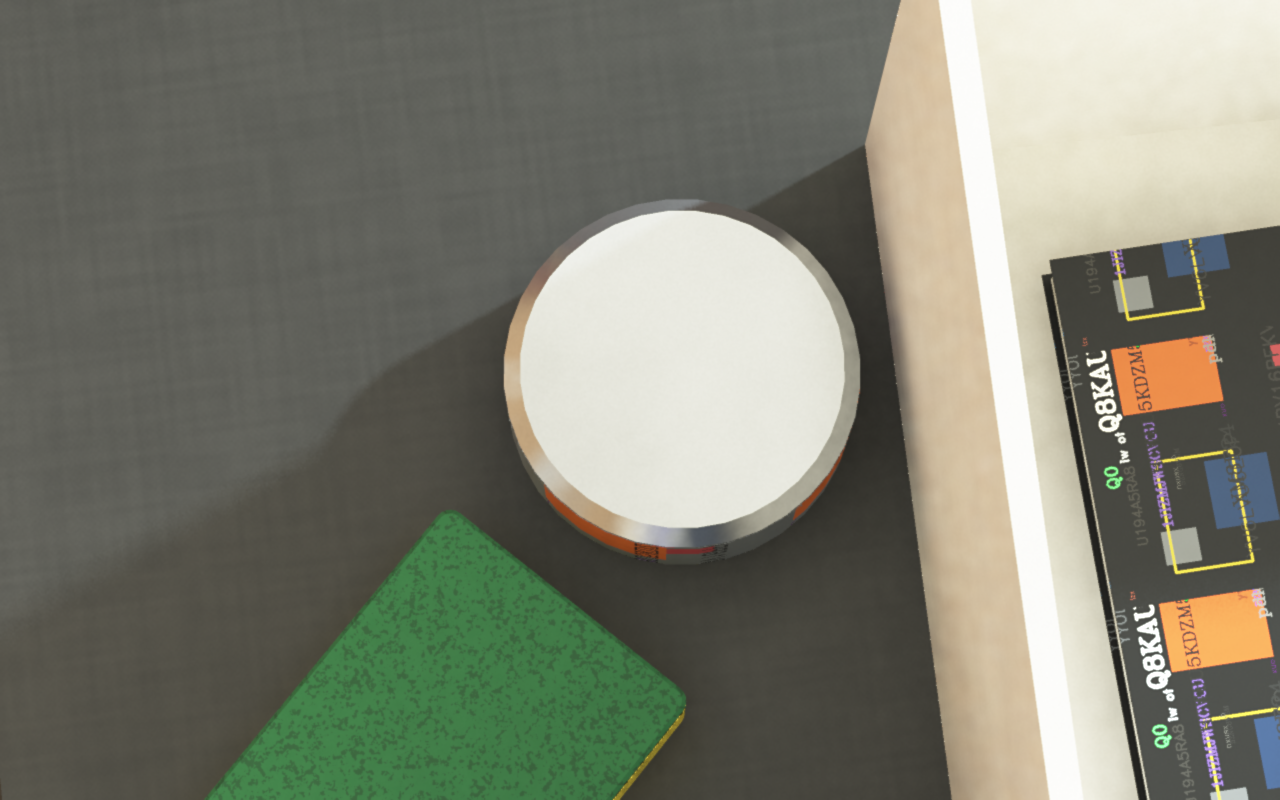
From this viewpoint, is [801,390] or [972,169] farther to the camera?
[801,390]

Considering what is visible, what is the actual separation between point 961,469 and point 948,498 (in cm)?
3.0

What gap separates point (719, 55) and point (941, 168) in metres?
0.161

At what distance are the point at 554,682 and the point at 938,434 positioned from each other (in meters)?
0.109

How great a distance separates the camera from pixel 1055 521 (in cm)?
76.2

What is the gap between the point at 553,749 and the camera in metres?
0.725

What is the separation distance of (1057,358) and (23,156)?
0.866ft

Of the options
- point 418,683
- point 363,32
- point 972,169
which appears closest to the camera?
point 972,169

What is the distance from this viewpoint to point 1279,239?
2.493 feet

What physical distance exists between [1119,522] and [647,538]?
11.4 centimetres

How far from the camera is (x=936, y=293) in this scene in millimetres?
671

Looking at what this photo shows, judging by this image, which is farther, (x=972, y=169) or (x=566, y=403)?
(x=566, y=403)

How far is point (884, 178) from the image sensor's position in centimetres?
74.9

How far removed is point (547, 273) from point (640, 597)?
84 millimetres

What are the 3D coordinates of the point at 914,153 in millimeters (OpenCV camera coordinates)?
(60, -54, 683)

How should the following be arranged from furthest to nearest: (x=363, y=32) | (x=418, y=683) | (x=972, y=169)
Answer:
(x=363, y=32) > (x=418, y=683) > (x=972, y=169)

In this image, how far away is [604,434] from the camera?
734mm

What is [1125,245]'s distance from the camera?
776 mm

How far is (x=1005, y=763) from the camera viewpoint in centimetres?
64.2

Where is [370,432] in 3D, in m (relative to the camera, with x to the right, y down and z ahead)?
(-0.067, 0.008, 0.770)

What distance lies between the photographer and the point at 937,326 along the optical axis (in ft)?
2.218

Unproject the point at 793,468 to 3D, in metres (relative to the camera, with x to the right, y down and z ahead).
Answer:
(0.036, 0.016, 0.732)
